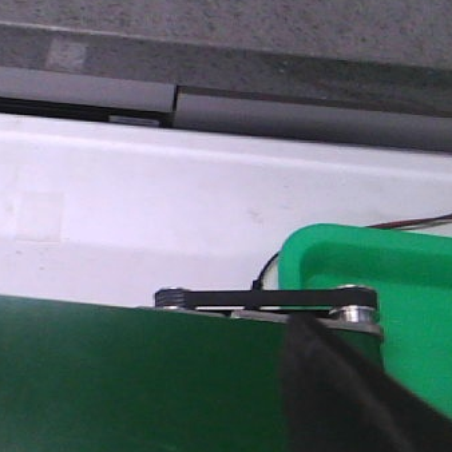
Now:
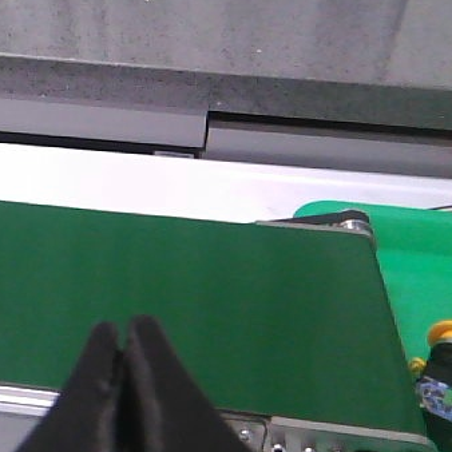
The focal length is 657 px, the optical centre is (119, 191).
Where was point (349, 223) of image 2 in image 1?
[353, 311]
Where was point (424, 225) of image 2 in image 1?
[437, 260]
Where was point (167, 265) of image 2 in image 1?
[116, 399]
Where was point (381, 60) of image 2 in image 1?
[407, 20]
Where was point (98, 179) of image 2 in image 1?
[36, 170]
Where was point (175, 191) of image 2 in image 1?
[133, 188]
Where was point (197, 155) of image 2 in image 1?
[164, 122]
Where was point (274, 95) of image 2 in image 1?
[265, 71]
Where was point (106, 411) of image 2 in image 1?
on the gripper
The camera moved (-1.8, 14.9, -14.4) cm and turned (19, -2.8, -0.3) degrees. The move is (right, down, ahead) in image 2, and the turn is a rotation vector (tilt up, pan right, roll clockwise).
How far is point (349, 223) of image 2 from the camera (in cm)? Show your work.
In image 1: (353, 311)
Lens distortion: small
With the camera's turn undone = (353, 311) rotated by (-19, 2.8, 0.3) degrees = (422, 568)
Disparity in y = 568 - 223 = 345 px
Pixels from centre = 568 - 191 = 377 px
Depth = (focal length * move down - pixels from centre * move ahead) / disparity = (657 * 14.9 - 377 * (-14.4)) / 345 = (9789.3 - (-5428.8)) / 345 = 15218.1 / 345 = 44.1 cm
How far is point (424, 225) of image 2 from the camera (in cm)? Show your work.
In image 1: (437, 260)
Lens distortion: small
With the camera's turn undone = (437, 260) rotated by (-19, 2.8, 0.3) degrees = (511, 505)
Disparity in y = 505 - 225 = 280 px
Pixels from centre = 505 - 191 = 314 px
Depth = (focal length * move down - pixels from centre * move ahead) / disparity = (657 * 14.9 - 314 * (-14.4)) / 280 = (9789.3 - (-4521.6)) / 280 = 14310.9 / 280 = 51.1 cm
